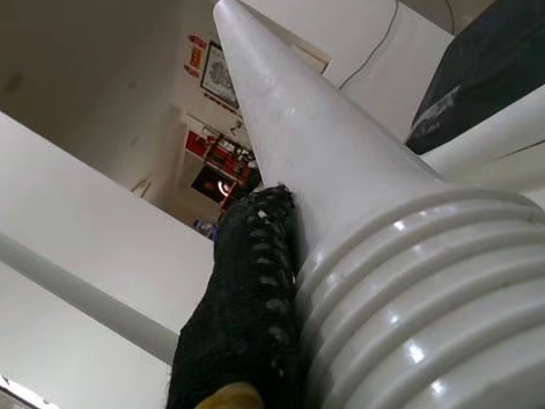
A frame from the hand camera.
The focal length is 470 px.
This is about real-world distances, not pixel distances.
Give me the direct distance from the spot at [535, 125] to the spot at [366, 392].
0.279 m.
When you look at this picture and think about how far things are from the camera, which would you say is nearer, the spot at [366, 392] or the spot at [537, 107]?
The spot at [366, 392].
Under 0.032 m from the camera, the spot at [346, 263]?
No.
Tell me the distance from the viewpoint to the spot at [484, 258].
0.074 m.
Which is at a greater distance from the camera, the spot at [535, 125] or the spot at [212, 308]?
The spot at [535, 125].
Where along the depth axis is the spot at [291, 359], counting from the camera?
0.069 m.
